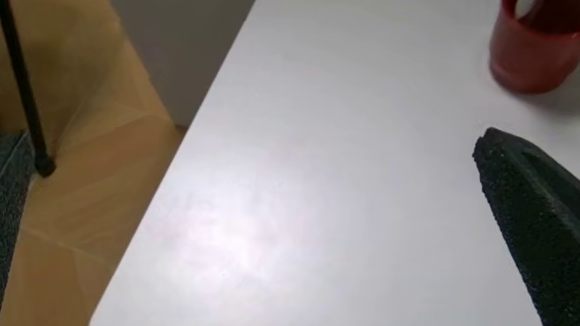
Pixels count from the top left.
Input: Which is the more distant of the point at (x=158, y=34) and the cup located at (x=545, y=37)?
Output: the point at (x=158, y=34)
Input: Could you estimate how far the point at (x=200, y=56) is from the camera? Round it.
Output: 46 in
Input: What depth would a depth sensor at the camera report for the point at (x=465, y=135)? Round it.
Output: 22 in
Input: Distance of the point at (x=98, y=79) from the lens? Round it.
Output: 66 in
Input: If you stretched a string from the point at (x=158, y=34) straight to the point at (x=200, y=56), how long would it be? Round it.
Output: 4 in
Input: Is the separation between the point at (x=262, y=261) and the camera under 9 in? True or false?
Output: false
